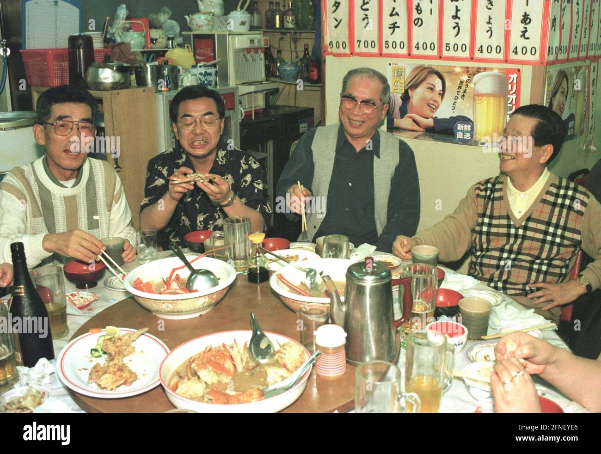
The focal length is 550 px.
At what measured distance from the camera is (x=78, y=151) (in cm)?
246

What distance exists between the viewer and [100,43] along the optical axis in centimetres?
440

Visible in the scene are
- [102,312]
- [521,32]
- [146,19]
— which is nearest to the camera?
[102,312]

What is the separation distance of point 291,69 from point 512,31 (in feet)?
11.8

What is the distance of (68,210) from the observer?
254 centimetres

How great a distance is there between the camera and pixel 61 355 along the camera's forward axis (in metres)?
1.50

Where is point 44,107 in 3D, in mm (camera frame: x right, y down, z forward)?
(-1156, -541, 2488)

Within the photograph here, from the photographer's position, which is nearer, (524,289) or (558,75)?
(524,289)

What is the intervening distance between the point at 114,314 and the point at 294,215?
1467mm

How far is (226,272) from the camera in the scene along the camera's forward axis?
192cm

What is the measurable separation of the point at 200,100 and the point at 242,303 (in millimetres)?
1356

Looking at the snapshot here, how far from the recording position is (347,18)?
3570 millimetres

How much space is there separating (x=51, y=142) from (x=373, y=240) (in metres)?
1.72

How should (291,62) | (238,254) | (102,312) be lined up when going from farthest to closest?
(291,62) > (238,254) > (102,312)

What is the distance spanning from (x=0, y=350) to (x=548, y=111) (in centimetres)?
230

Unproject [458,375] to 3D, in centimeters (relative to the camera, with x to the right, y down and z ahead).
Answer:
(42, 39, 145)

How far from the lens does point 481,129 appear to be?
316cm

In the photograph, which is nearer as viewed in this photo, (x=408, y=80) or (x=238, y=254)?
(x=238, y=254)

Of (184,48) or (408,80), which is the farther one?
(184,48)

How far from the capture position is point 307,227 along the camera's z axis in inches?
125

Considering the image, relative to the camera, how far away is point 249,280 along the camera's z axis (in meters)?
2.06

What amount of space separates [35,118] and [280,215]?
8.57ft

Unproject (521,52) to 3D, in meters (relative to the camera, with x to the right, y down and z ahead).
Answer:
(1.18, -0.93, 2.95)
